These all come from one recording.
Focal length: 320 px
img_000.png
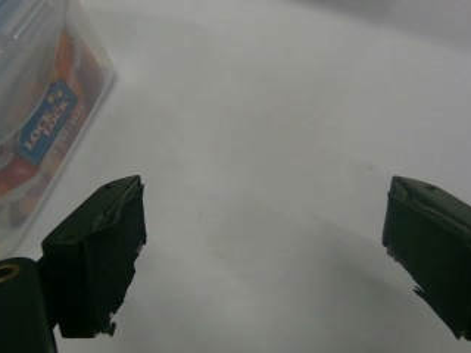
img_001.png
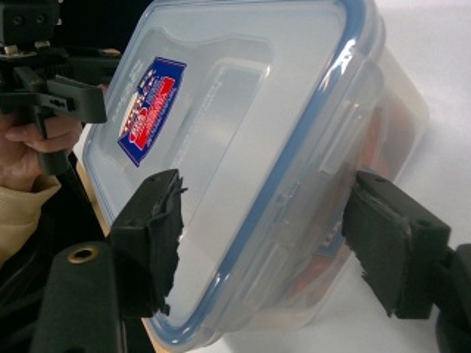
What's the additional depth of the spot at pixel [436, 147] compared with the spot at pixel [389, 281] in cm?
5.9

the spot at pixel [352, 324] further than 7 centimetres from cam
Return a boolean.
True

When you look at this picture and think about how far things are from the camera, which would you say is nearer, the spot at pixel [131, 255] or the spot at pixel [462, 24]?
spot at pixel [131, 255]

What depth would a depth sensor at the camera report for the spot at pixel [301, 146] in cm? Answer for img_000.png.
15.1

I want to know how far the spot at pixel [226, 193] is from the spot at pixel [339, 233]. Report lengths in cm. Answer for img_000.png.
5.2

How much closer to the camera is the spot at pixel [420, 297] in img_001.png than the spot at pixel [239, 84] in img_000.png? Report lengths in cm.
9.9

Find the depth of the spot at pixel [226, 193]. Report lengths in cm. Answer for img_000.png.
14.5

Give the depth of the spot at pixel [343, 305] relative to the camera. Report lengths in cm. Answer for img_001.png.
13.7

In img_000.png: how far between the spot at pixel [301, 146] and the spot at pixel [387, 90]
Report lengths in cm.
5.4

